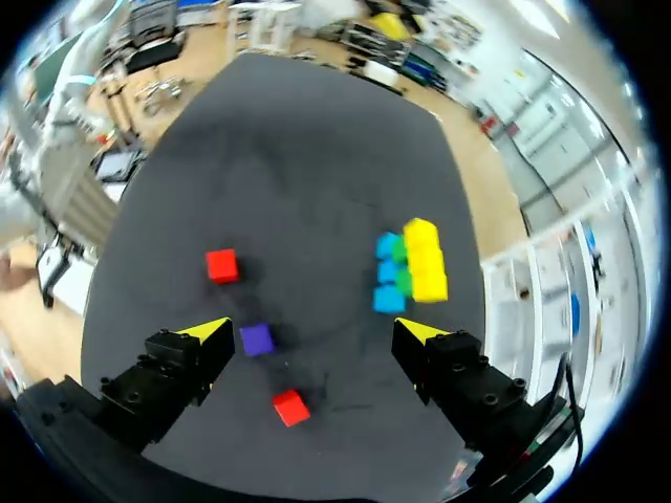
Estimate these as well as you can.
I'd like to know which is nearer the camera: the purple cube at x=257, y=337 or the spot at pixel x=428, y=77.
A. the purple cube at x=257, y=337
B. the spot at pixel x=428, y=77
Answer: A.
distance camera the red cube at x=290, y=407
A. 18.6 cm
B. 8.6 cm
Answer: A.
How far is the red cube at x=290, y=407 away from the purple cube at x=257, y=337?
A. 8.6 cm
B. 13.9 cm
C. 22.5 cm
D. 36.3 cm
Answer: A.
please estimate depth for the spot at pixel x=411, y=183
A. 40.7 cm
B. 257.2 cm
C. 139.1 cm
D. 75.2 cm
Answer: A.
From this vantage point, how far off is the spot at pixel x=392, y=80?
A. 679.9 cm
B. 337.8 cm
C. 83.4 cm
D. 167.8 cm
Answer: D.
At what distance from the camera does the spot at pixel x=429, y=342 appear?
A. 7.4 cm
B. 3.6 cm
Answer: A.
